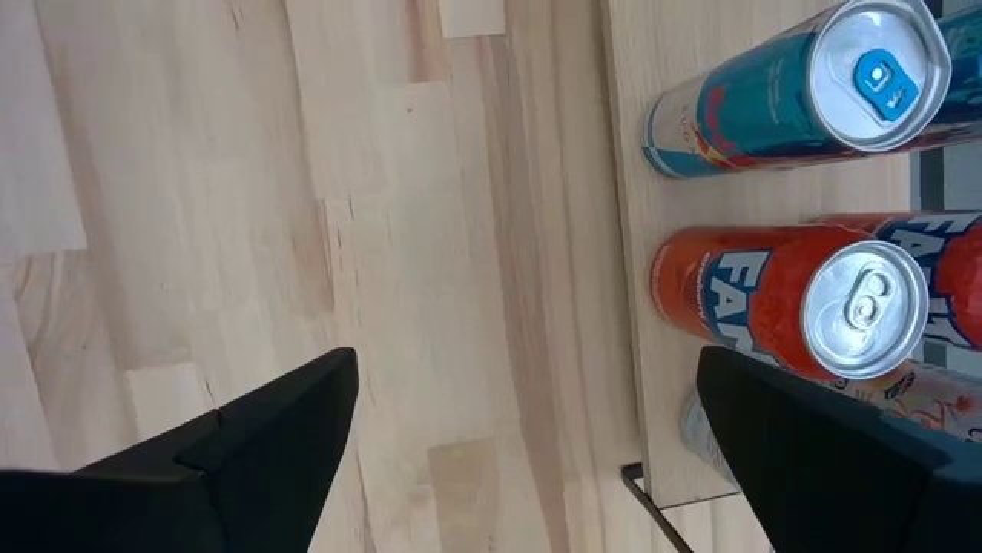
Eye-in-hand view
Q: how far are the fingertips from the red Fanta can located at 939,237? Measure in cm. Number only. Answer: 22.8
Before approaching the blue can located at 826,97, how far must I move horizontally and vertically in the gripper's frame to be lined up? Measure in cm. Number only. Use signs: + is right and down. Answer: (10.4, -5.5)
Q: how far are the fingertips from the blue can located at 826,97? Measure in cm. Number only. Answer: 14.4
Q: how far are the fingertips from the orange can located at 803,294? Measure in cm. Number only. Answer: 13.6
